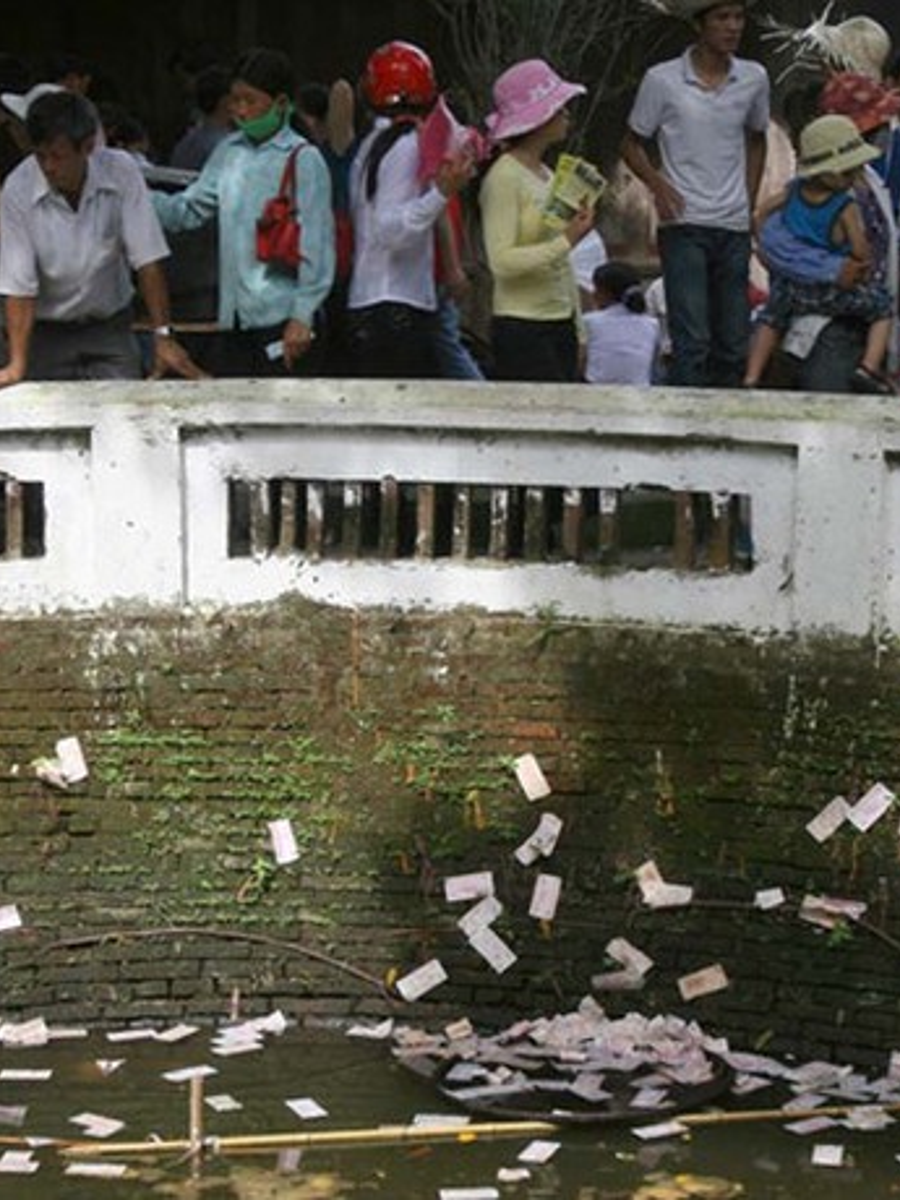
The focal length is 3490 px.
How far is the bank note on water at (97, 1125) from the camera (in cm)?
1048.4
